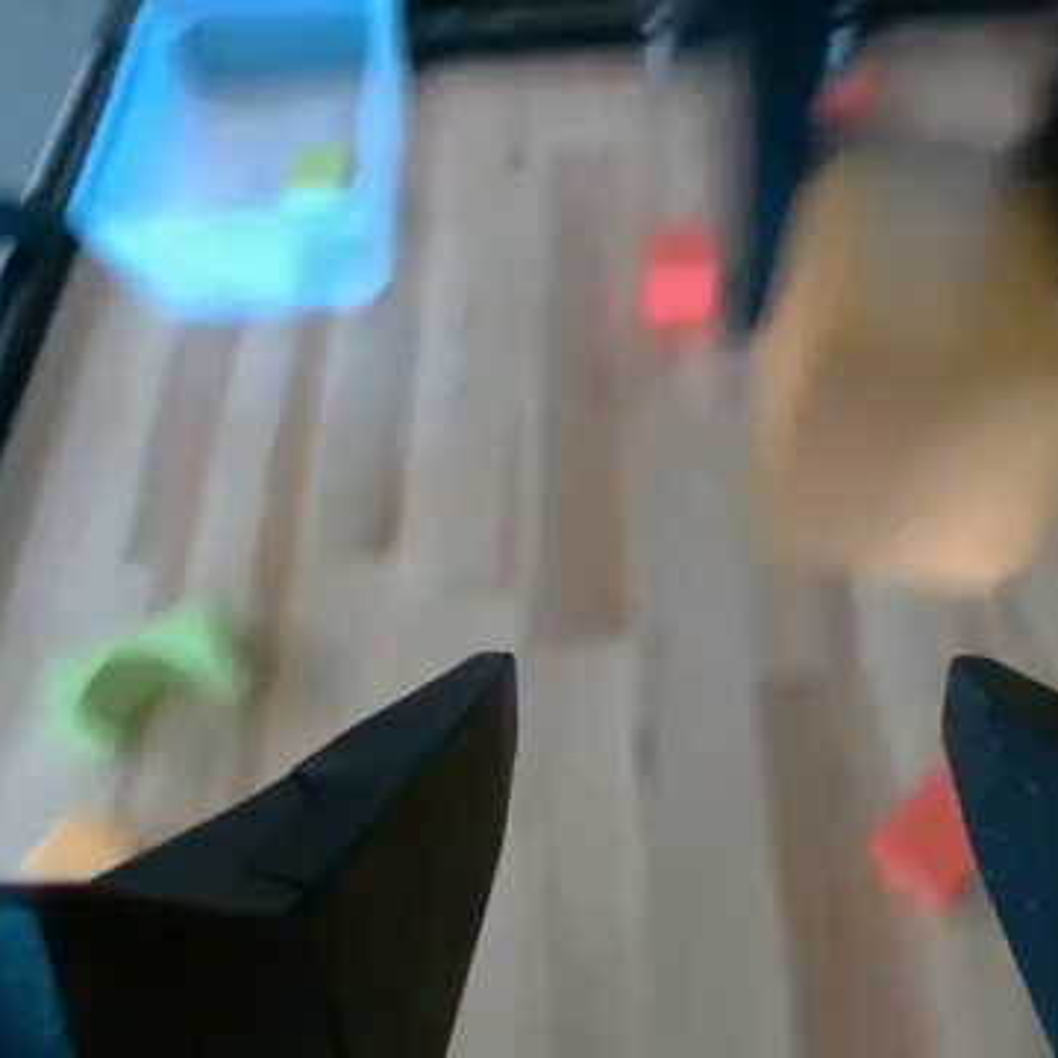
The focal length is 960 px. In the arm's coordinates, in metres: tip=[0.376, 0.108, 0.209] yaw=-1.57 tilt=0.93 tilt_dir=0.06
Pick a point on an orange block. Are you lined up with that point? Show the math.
Orange block: at (921, 839)
Where the gripper would land if it went straight down: (753, 992)
Gap right in the picture ≈ 0.055 m
Gap up in the picture ≈ 0.042 m
Picture right, in the arm's axes = (cos(yaw), sin(yaw)) = (cos(-1.57), sin(-1.57)) = (0.001, -1.000)
Picture up, in the arm's axes = (-sin(yaw), cos(yaw)) = (1.000, 0.001)
Move = gap right × picture right + gap up × picture up = 0.055 × (0.001, -1.000) + 0.042 × (1.000, 0.001) = (0.042, -0.055) m
New position = tip + move = (0.376, 0.108) + (0.042, -0.055) = (0.418, 0.053) m
Distance to move = √(0.042² + (-0.055)²) = 0.069 m
Lined up (within 0.02 m)? 0.069 ≥ 0.02, so no
